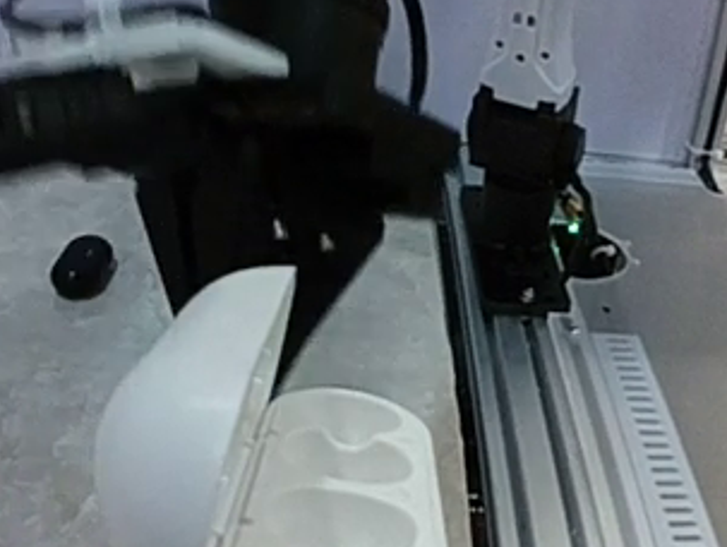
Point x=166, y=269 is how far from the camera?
24.0 cm
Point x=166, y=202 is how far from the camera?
23.1 cm
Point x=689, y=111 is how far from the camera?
83.5 cm
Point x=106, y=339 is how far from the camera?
54.6 cm
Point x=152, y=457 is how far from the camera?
7.8 cm
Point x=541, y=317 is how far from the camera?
60.3 cm
